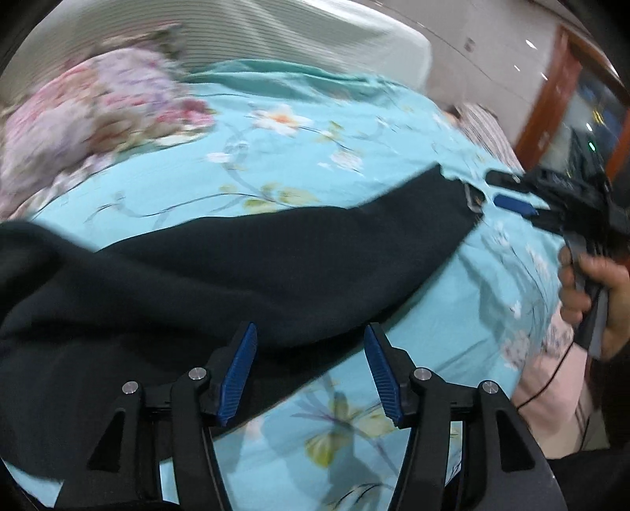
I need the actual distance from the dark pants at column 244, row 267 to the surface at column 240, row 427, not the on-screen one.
Close to 11.2 cm.
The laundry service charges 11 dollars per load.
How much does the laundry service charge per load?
The laundry service charges 11 dollars per load.
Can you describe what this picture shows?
A dark piece of clothing is stretched out across a bed with a blue floral sheet, while a person's hand holds a black gripper device near its far end.
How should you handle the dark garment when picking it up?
Pinch an edge and lift gently.
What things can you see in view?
I can see a dark garment, a light blue floral bedsheet, a floral pillow, a hand holding a black gripper, and a wooden-framed door.
